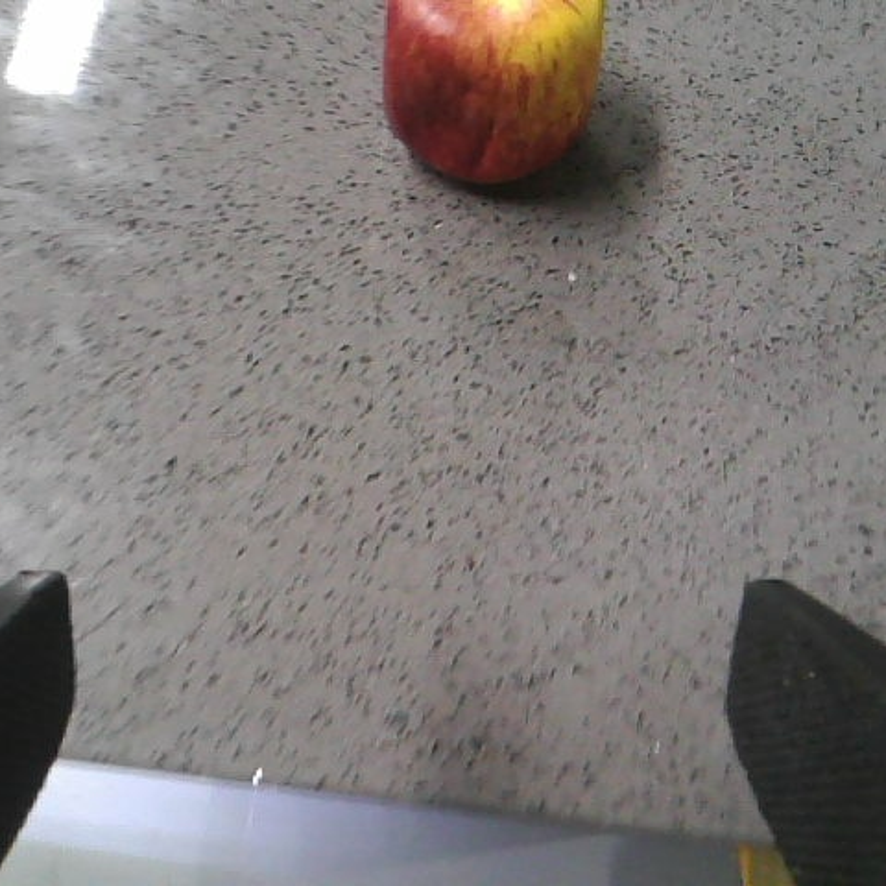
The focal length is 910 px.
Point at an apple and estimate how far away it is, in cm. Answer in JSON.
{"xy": [493, 83], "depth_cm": 26.1}
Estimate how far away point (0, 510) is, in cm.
24.9
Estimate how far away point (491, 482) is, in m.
0.26
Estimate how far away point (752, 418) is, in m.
0.28
